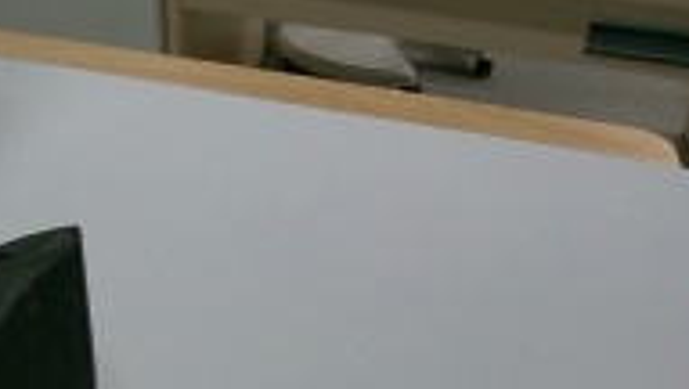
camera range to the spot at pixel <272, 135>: 15.7 inches
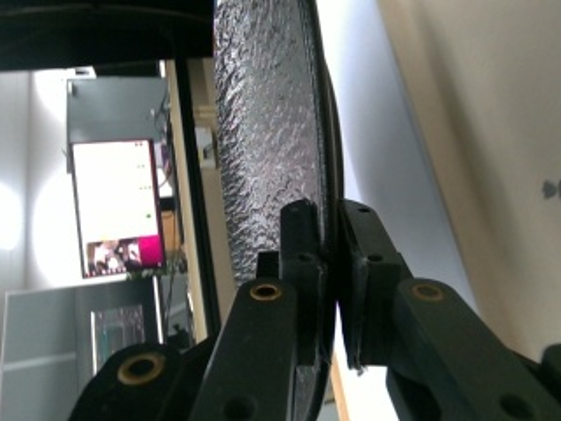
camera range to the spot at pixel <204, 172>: 58.2 inches
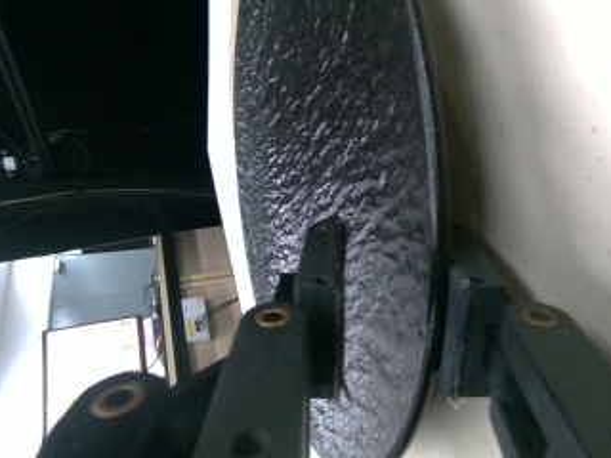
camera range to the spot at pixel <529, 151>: 3.4 inches
